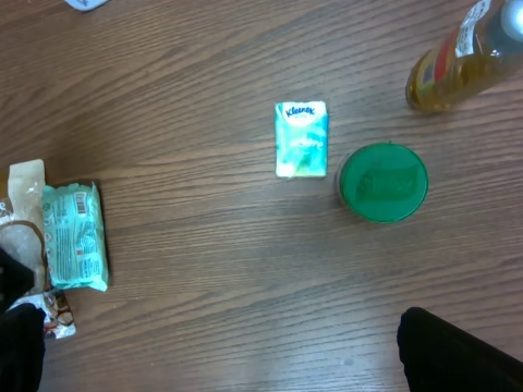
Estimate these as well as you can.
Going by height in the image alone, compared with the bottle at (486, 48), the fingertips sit lower.
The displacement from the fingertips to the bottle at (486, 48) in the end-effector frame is 156 mm to the right, 64 mm up and 161 mm forward.
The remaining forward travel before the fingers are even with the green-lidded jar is 192 mm.
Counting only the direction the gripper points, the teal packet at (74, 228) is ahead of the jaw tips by 292 mm.
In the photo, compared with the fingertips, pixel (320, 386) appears lower.
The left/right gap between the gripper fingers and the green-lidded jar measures 121 mm to the right.
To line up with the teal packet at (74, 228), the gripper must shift left.
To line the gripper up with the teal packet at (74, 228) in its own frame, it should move 187 mm to the left and 139 mm down.
